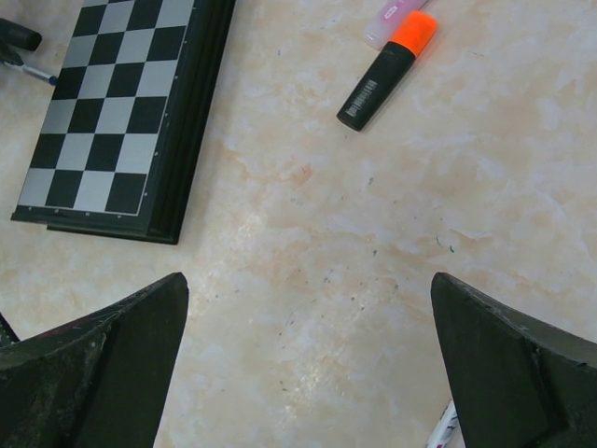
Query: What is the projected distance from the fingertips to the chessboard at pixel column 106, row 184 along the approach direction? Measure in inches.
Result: 6.6 in
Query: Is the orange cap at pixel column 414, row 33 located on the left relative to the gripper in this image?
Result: no
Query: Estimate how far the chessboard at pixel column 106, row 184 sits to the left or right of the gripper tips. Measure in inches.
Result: left 7.0 in
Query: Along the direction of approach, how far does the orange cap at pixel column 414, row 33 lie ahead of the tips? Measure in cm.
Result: 24.0 cm
